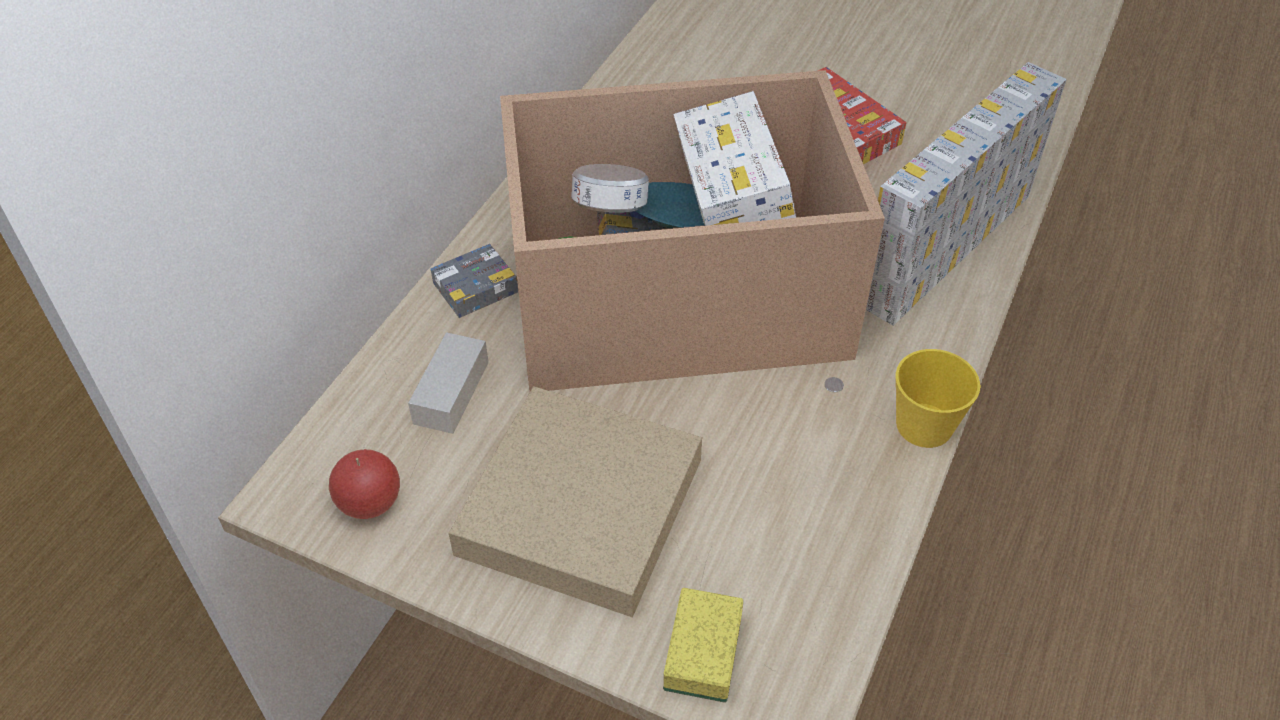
From where the picture was taken, the can at pixel (609,188) is about 1.29 m away.
The z-distance from the camera to the box at pixel (578,500) is 1.20 m.
The range from the camera to point (375,663) is 1.85 m.
Looking through the camera, point (857,447) is about 1.30 m away.
The distance from the camera to the cup at pixel (933,390) is 1.32 m.
